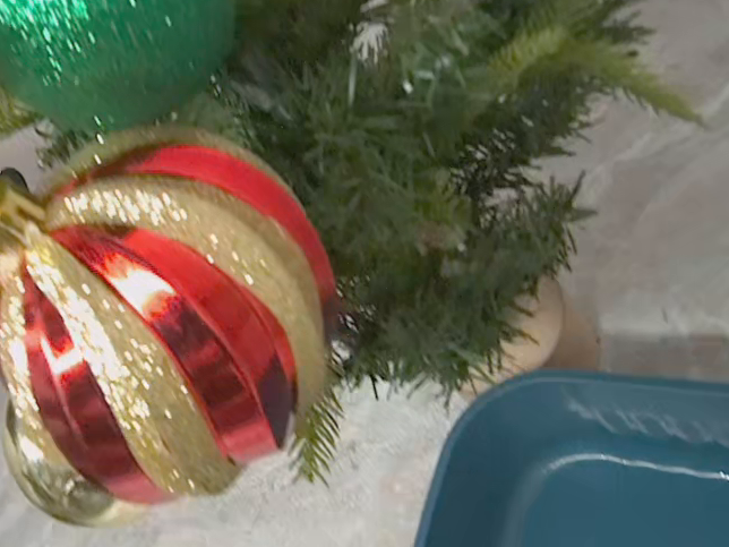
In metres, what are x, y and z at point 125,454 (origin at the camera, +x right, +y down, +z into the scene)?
(-0.046, 0.032, 0.138)

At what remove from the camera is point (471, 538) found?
1.308 feet

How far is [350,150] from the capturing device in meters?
0.221

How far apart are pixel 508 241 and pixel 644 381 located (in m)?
0.141

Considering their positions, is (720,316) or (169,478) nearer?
(169,478)

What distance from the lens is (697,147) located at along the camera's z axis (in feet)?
1.554

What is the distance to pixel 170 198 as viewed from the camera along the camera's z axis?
14.0 centimetres

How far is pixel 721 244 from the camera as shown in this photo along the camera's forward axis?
1.447ft

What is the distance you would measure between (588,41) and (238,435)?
0.188 metres

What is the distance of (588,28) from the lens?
272mm

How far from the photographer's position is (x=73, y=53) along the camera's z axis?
13.5 cm

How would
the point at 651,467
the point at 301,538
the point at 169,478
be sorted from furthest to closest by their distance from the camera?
the point at 301,538 > the point at 651,467 > the point at 169,478

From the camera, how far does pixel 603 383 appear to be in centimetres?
37.5

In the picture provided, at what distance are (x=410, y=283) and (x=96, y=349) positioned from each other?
0.132 metres

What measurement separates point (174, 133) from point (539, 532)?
1.077 feet

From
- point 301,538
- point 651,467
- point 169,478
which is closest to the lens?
point 169,478

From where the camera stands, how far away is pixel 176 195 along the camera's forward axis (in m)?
0.141

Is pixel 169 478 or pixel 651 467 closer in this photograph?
pixel 169 478

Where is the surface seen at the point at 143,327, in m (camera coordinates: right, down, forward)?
(-0.041, 0.009, 0.133)

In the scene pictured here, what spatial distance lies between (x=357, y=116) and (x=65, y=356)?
12.6cm

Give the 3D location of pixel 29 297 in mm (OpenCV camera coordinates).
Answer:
(-64, 4, 134)
